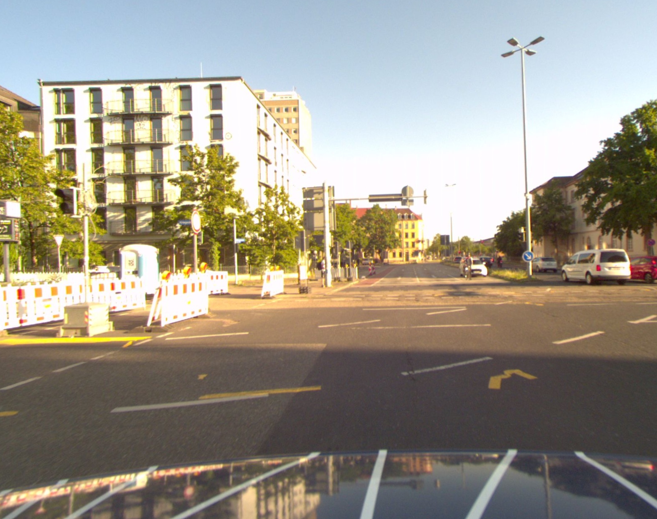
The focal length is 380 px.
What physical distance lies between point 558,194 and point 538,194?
9.43 ft

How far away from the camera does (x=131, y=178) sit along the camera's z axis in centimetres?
3993

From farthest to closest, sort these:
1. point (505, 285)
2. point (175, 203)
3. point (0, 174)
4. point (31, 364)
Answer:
point (175, 203) → point (0, 174) → point (505, 285) → point (31, 364)

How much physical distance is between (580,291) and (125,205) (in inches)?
1490

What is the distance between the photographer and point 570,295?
13.5 m

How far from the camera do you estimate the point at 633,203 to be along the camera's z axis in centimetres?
2984

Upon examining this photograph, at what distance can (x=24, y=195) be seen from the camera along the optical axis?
90.1ft

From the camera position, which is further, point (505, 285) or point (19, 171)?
point (19, 171)

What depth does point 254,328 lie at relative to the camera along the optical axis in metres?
9.70

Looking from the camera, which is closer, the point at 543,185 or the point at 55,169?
the point at 55,169

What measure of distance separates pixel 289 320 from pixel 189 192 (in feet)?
76.1

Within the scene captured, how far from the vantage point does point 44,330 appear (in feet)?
35.8

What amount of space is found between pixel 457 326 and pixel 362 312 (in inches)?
148

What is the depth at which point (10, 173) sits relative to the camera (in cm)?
2704

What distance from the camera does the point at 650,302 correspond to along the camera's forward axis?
35.3ft

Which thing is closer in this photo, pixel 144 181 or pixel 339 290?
pixel 339 290

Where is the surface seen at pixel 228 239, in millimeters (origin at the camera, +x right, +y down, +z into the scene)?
(-8002, -1653, 33452)

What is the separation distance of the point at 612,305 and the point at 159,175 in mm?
37372

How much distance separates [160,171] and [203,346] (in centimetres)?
3412

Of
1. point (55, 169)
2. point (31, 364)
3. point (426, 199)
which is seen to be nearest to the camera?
point (31, 364)

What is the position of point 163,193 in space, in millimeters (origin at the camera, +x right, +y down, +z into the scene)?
(-14653, -6029, 37607)

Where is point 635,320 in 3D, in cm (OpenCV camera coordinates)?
(718, 142, 800)

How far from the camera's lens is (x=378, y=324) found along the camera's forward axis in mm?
8728
